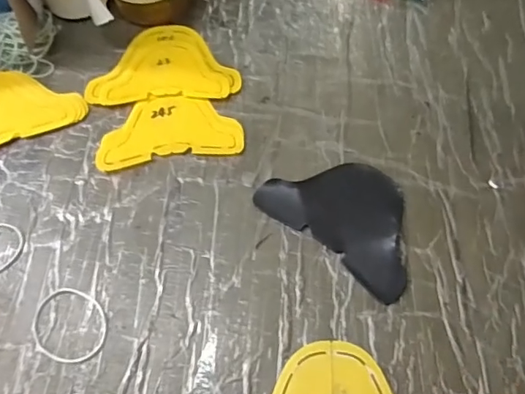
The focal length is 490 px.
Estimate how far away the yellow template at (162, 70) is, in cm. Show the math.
Edge pixels: (85, 88), (241, 78)
Real span ≈ 15.9 cm
Span in pixels = √((241 − 85)² + (88 − 78)²) = 156 px
Depth = focal length × real span / span in pixels = 490 × 15.9 / 156 = 49.9 cm
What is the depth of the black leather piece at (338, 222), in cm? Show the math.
Edge pixels: (264, 182), (405, 290)
Real span ≈ 15.1 cm
Span in pixels = √((405 − 264)² + (290 − 182)²) = 178 px
Depth = focal length × real span / span in pixels = 490 × 15.1 / 178 = 41.6 cm
